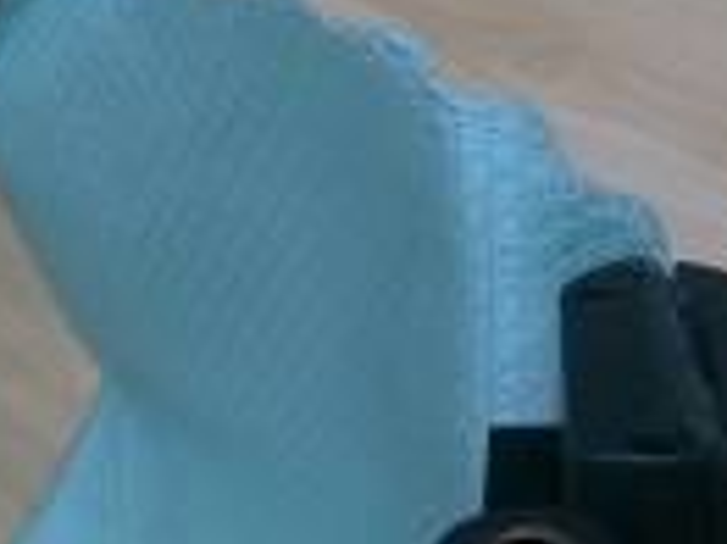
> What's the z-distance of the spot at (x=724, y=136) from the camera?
Approximately 0.25 m
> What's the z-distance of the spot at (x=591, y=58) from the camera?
Approximately 0.27 m
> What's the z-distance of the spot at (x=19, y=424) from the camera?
Approximately 0.24 m
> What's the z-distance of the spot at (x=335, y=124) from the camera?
Approximately 0.13 m
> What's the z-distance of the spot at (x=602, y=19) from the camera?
Approximately 0.28 m
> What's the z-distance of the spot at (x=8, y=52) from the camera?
Approximately 0.14 m
